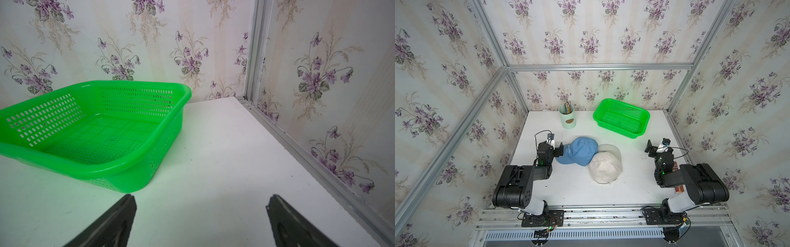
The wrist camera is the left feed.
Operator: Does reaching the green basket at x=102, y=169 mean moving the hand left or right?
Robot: My answer: left.
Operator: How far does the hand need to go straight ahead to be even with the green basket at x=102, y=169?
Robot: Roughly 5.0 cm ahead of the tips.
